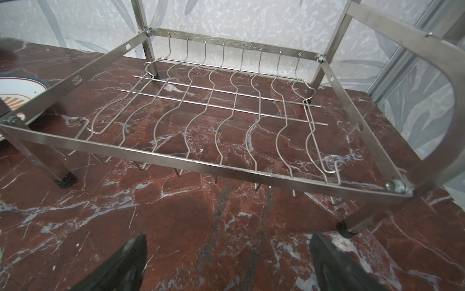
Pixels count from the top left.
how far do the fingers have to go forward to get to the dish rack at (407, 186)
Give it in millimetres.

Roughly 31 mm.

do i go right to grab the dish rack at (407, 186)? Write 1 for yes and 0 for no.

1

